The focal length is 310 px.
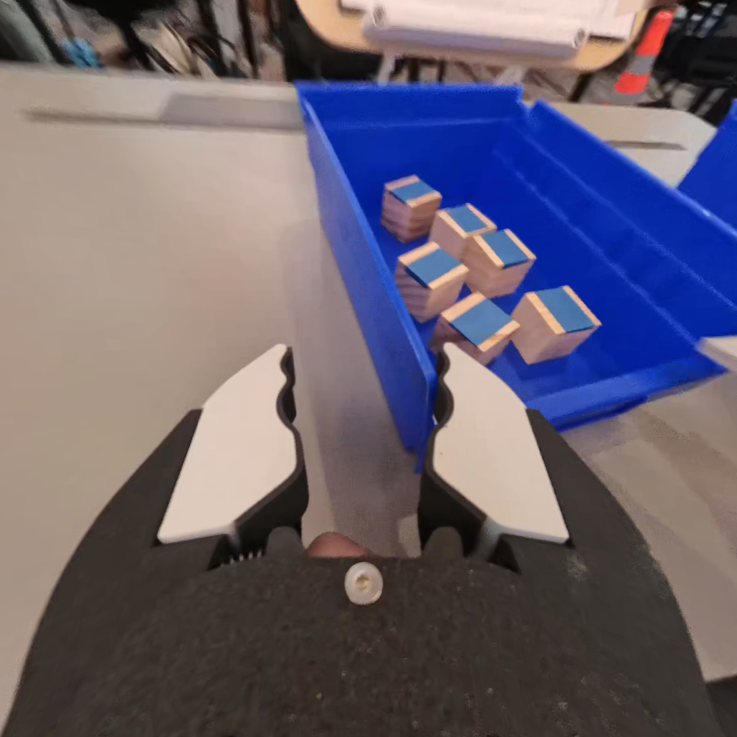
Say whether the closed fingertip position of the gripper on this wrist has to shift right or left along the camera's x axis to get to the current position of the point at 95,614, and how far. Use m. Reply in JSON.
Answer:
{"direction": "left", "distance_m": 0.042}

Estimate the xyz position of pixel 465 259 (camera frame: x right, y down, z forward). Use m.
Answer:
(0.086, -0.096, 0.272)

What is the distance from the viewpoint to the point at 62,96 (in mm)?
426

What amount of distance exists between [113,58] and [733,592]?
11.535 ft

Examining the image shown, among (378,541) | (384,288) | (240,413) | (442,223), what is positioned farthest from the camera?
(442,223)

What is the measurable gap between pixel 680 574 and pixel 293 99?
69.3cm

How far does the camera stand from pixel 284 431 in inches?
3.24

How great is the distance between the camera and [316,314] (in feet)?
0.824

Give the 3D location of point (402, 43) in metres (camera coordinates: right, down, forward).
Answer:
(0.031, -0.300, 0.285)

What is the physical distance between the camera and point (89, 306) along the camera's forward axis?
0.773 ft

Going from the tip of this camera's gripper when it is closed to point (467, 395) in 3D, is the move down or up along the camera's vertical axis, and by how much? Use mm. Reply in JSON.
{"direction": "down", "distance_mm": 18}

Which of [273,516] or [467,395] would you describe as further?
[467,395]

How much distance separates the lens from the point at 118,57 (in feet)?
6.843

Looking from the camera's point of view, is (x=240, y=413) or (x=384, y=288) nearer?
(x=240, y=413)

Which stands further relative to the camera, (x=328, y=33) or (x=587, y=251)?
(x=328, y=33)

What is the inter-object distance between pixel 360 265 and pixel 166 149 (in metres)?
0.372

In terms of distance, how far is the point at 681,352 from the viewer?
20.2 centimetres

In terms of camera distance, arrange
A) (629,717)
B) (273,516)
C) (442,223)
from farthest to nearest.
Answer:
1. (442,223)
2. (273,516)
3. (629,717)

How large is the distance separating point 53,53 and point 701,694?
1.359 m

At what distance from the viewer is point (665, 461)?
20.7 centimetres

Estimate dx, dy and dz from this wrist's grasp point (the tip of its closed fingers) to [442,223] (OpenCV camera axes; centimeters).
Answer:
(6.6, -11.7, 12.7)

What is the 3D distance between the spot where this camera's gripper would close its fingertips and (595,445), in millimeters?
179

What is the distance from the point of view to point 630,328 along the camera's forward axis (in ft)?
0.751

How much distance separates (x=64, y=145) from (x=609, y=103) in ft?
6.790

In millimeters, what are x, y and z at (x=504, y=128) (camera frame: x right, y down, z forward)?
(135, -238, 306)

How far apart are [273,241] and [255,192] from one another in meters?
0.091

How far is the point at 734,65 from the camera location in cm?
191.9
